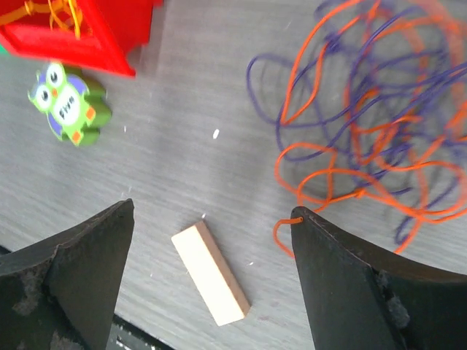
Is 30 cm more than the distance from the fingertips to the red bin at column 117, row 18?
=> Yes.
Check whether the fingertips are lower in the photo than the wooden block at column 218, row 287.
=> No.
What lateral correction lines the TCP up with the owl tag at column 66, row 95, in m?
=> 0.12 to the left
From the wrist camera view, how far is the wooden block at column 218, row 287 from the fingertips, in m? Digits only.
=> 0.10
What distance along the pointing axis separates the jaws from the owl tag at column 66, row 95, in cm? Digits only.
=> 13
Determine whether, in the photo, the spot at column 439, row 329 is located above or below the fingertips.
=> Below.
